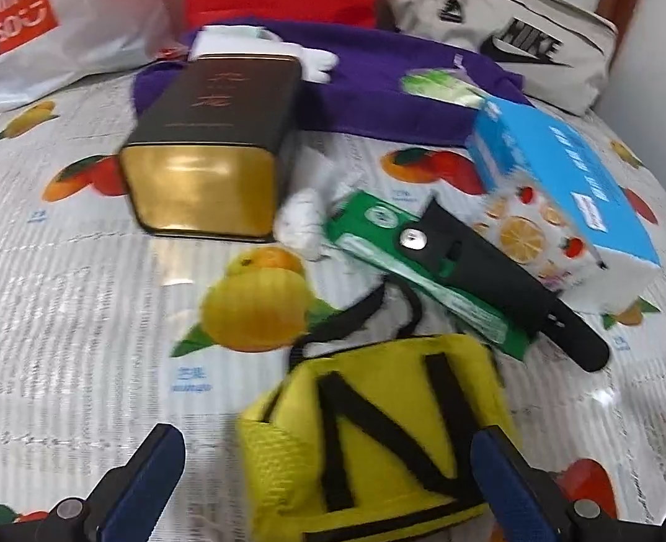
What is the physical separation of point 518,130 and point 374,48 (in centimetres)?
25.8

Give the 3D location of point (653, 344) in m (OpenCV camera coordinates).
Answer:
(0.228, 0.042, 0.195)

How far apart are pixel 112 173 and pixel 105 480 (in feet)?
0.728

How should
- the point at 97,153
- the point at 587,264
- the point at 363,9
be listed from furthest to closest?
the point at 363,9 > the point at 97,153 > the point at 587,264

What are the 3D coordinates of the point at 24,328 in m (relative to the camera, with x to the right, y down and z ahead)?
(-0.161, 0.023, 0.149)

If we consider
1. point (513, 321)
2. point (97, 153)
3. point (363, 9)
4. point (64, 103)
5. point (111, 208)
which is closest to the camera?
point (513, 321)

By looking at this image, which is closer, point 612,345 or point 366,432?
point 366,432

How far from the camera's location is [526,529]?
2.55 inches

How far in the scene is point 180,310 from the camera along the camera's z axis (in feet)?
0.556

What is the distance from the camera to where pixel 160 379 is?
0.145 meters

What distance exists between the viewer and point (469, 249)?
19.0 centimetres

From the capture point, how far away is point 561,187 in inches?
7.22

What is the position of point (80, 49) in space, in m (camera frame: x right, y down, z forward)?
(-0.255, -0.242, 0.282)

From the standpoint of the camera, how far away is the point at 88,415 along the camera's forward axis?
12.9 centimetres

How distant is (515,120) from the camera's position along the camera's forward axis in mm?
230

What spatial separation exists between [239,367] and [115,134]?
0.234 m

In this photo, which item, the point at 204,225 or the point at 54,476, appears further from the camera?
the point at 204,225

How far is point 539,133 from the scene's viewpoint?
0.221 metres

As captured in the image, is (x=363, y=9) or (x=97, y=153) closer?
(x=97, y=153)

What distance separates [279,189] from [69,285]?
124mm

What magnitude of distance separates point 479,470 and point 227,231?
163 millimetres

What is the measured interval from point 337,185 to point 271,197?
0.211 feet

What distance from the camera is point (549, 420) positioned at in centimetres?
15.4
